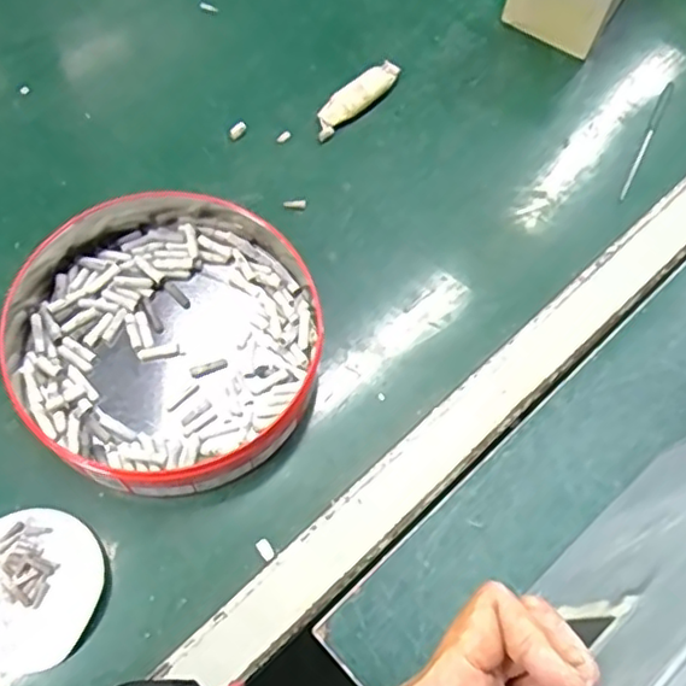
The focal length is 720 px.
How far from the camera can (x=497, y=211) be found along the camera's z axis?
0.686m

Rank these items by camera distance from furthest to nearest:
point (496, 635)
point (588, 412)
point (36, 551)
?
point (588, 412) → point (36, 551) → point (496, 635)

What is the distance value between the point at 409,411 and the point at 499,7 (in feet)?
1.509

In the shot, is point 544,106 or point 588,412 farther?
point 544,106

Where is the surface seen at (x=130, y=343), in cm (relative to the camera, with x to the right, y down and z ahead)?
(-18.6, 0.0, 62.3)

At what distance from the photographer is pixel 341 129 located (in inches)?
28.19

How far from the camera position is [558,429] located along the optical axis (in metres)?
0.600

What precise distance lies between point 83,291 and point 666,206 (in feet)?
1.766

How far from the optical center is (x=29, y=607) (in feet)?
1.757

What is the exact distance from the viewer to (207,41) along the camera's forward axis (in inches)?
29.78

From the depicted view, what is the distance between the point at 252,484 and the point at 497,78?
477 millimetres

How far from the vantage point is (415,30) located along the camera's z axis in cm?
76.1

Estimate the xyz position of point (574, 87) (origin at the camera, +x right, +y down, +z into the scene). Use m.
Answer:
(0.233, -0.257, 0.739)

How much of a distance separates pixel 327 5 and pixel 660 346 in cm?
48.1

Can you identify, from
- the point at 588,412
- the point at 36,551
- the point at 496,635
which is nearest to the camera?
the point at 496,635

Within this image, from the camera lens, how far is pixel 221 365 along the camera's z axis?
24.23 inches

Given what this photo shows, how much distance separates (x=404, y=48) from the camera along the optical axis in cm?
75.0

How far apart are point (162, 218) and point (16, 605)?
0.352m

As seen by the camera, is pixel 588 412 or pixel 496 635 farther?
pixel 588 412

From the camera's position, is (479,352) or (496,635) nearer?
(496,635)

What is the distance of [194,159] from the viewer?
0.696 metres

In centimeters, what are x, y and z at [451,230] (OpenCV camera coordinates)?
(10.2, -10.5, 68.0)

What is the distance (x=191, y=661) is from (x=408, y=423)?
0.818ft
